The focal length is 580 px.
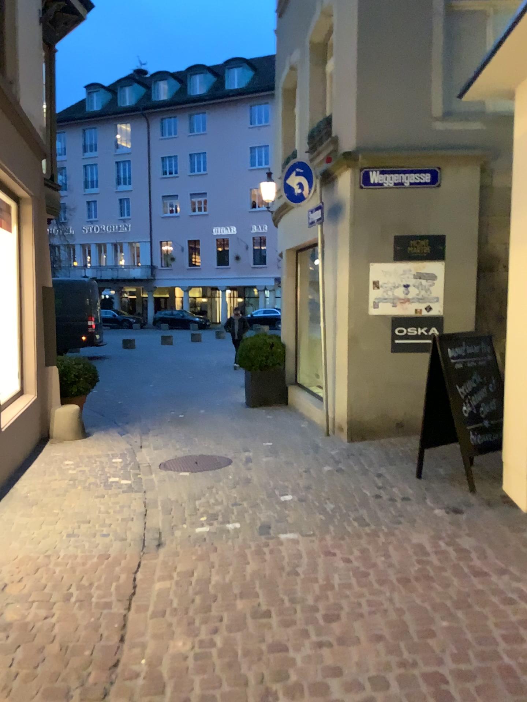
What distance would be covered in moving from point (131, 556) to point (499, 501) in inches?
104

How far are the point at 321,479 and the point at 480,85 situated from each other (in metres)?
3.24

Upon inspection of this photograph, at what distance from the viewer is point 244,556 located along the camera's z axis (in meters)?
3.42

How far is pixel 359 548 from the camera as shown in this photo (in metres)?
3.47

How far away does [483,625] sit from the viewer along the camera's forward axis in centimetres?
255

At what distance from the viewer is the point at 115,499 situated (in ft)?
14.9

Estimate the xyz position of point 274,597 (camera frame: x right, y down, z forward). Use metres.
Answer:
(0.06, 1.27, 2.88)

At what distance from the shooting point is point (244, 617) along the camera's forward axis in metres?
2.69

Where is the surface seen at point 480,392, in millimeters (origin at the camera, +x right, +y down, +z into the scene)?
(1812, 407, 4816)

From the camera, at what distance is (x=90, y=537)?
3.77m

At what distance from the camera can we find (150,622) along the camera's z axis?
2688mm

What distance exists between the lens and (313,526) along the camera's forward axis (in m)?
3.87

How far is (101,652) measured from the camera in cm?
244

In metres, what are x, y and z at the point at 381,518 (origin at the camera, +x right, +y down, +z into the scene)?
(0.82, 1.20, 3.97)

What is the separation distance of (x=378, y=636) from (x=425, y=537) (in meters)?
1.24
